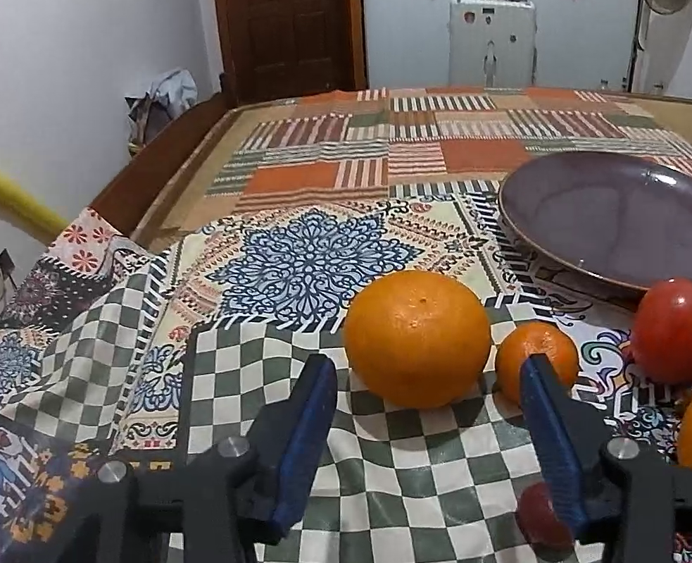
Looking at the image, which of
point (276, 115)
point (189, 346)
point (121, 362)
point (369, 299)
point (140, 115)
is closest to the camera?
point (369, 299)

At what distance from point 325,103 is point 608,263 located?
1.116 metres

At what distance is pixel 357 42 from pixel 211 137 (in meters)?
1.152

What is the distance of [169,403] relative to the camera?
20.7 cm

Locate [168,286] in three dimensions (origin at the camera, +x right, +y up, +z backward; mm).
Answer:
(-132, -5, -301)

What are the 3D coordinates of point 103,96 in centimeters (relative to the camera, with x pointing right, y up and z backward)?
(-102.4, 70.9, -144.6)

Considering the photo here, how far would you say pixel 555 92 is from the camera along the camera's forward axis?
1155 millimetres

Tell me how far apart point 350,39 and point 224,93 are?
3.108ft

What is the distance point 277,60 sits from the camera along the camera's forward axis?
250.0 centimetres

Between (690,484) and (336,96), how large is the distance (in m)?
1.327

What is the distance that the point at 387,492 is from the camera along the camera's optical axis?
15.2 centimetres

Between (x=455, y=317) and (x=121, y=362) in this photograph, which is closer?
(x=455, y=317)

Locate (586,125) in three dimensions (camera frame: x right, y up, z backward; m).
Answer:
(0.598, 0.397, -0.924)

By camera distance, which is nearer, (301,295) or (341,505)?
(341,505)

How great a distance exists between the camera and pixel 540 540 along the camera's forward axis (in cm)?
12.1

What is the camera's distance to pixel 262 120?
3.784ft

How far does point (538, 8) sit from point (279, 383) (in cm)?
222.6

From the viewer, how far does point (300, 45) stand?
242.5cm

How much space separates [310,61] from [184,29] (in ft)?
2.763

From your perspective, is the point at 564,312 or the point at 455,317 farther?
the point at 564,312

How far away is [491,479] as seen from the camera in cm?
15.3

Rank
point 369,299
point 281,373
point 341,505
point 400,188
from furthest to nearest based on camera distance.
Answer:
point 400,188
point 281,373
point 369,299
point 341,505

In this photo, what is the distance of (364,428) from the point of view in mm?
184
